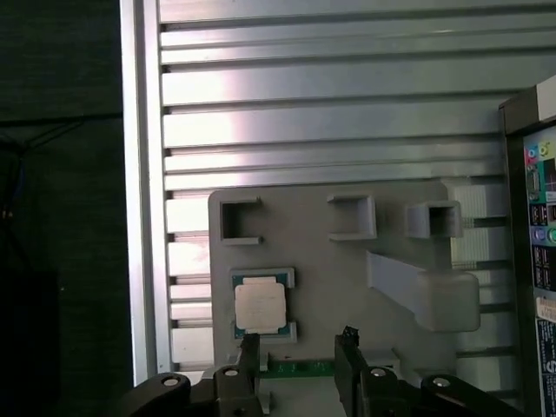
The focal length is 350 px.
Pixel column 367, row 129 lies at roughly 319 millimetres from the camera.
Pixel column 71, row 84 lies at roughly 1186 millimetres from the camera.
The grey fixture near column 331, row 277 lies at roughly 311 millimetres from the camera.
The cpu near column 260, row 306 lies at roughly 295 millimetres from the camera.
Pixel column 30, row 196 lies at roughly 1179 millimetres from the camera.
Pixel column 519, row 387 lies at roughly 308 millimetres from the camera.
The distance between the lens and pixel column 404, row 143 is 319 millimetres.
